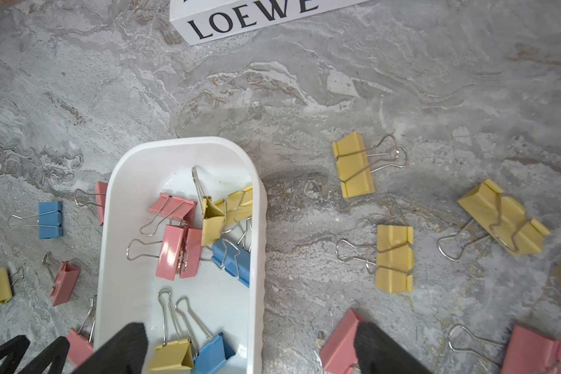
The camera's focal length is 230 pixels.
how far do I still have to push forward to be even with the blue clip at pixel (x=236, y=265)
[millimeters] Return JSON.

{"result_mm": 117}

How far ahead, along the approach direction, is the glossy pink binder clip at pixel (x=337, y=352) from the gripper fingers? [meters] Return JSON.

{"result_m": 0.060}

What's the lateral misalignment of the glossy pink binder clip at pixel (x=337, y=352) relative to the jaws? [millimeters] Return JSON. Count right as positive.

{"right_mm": 72}

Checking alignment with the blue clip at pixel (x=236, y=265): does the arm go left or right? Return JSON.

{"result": "left"}

